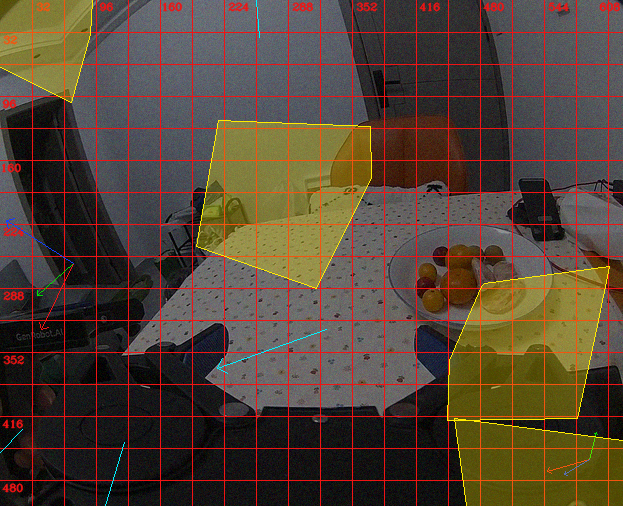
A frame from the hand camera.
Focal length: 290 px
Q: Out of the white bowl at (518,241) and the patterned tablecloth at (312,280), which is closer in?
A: white bowl
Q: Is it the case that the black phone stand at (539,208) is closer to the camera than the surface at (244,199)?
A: Yes
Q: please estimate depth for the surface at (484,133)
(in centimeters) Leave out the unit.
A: 146
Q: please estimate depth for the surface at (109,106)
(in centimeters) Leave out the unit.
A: 178
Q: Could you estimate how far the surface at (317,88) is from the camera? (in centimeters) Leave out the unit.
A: 155
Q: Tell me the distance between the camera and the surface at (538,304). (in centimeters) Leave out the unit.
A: 22
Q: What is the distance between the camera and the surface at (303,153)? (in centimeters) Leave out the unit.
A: 179
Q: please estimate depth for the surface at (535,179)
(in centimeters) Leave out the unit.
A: 39
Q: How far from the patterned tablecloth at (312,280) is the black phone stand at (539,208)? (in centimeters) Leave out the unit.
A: 40
